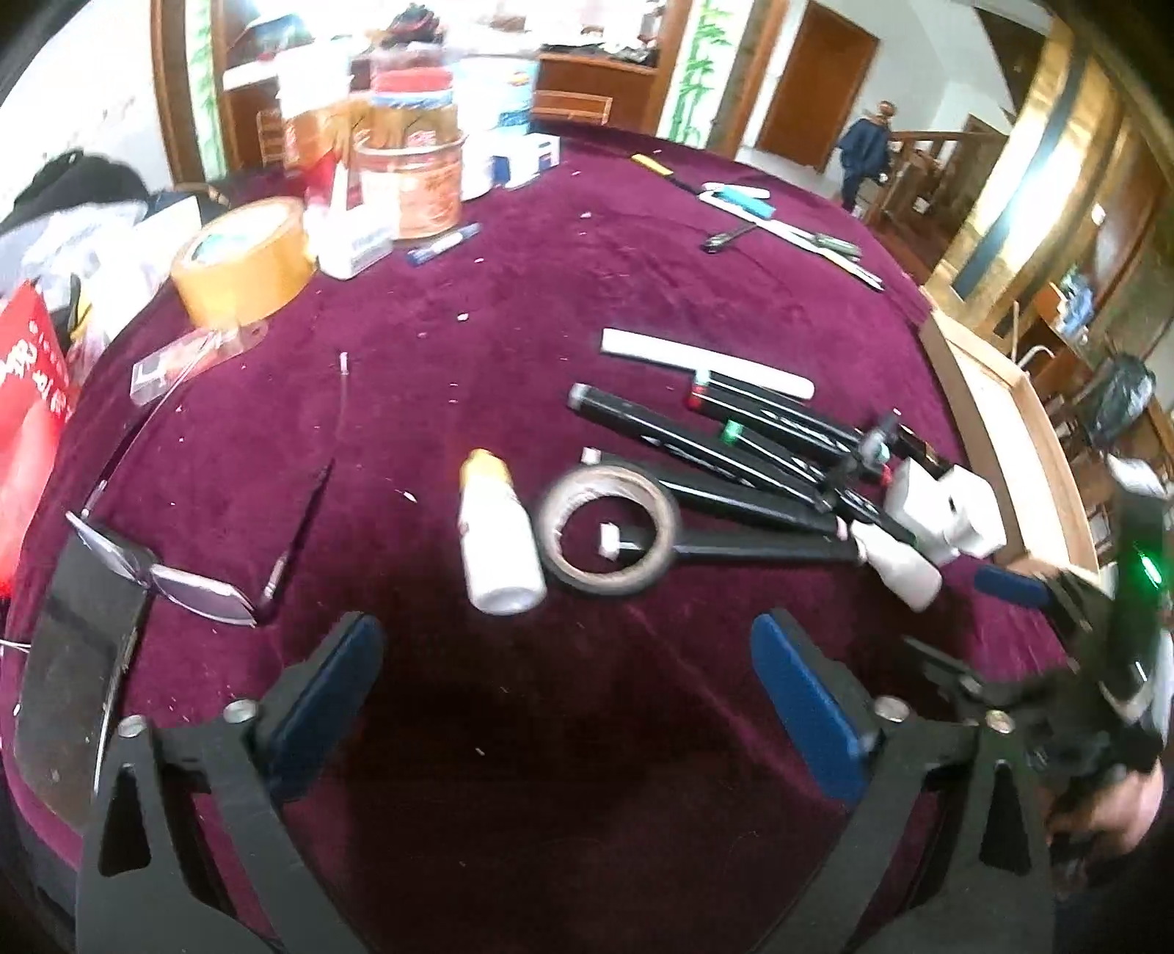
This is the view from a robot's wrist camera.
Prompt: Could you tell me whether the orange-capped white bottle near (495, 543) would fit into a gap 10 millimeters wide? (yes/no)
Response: No

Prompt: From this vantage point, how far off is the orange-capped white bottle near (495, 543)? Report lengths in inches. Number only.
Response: 6.4

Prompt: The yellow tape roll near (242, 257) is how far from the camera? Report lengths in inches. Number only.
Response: 7.9

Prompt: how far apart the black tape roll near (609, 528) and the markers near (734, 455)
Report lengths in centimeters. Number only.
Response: 8.1

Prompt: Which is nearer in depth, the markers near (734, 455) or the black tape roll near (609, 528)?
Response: black tape roll

